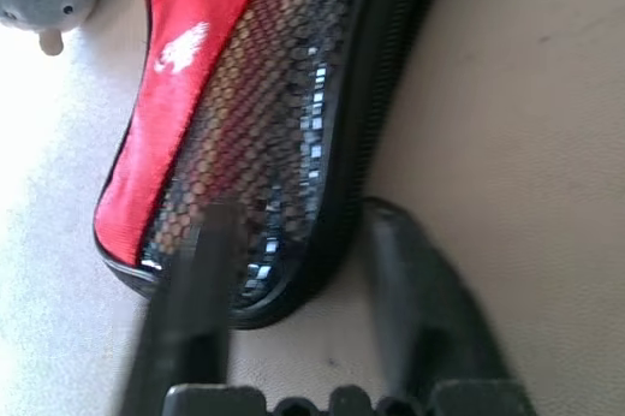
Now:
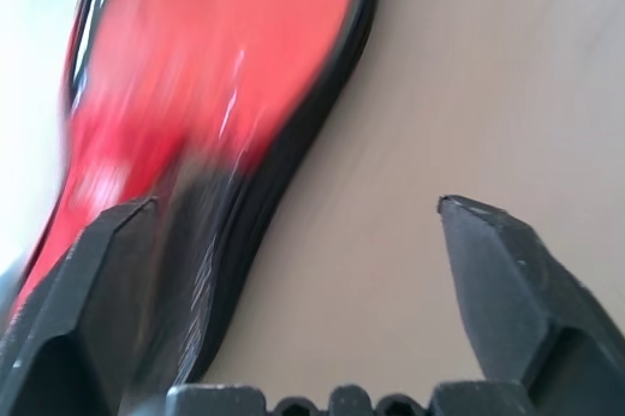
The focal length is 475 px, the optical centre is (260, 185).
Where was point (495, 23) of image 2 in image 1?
out of view
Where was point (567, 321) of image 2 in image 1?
on the gripper
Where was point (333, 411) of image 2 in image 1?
on the gripper
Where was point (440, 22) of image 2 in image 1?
out of view
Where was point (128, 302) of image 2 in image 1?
on the gripper
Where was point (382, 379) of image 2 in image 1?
out of view
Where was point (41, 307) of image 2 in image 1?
on the gripper
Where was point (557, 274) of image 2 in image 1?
on the gripper
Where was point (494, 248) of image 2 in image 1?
on the gripper
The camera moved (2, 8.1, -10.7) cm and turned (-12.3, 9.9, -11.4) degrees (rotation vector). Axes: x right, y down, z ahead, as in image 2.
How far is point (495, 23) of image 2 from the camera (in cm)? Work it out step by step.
Match in image 1: out of view, so can't triangulate
Depth ~ 19.3 cm
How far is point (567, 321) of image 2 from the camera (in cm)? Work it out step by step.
Match in image 1: it moves with the camera, so can't triangulate
Depth ~ 7.3 cm
